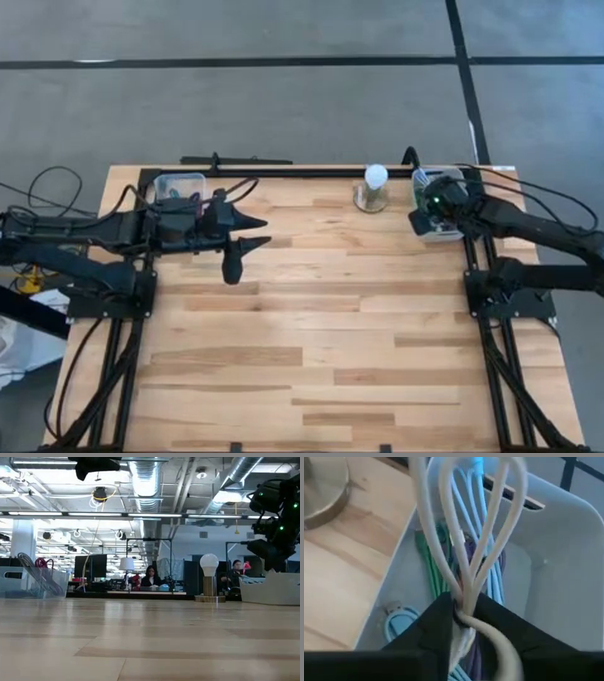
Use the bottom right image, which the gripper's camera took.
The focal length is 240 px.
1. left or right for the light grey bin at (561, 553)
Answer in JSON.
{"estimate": "right"}
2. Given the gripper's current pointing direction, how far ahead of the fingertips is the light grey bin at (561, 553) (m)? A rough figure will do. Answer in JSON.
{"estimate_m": 0.10}
